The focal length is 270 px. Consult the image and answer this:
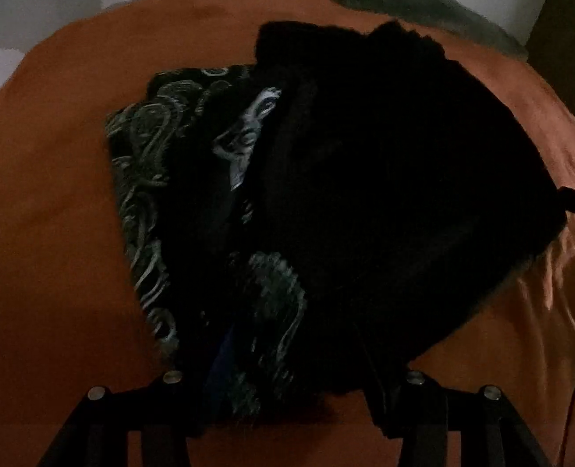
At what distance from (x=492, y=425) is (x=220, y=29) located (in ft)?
1.301

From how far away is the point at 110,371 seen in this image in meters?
0.105

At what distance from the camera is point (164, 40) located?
244mm

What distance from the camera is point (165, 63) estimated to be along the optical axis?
0.716 ft

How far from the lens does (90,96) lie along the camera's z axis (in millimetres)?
194

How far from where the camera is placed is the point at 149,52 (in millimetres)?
232

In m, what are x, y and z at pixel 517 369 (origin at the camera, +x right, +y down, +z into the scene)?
(0.160, 0.090, 0.119)

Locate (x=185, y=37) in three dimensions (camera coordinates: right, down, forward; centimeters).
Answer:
(-12.3, -23.7, 24.6)

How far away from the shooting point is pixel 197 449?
0.096 meters

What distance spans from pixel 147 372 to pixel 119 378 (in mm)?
18

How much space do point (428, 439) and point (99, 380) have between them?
147 mm

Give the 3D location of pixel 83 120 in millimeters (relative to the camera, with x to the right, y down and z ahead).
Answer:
(-184, -106, 179)

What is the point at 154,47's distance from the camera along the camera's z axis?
23.7cm

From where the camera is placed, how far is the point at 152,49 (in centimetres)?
23.5

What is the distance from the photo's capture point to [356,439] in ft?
0.338
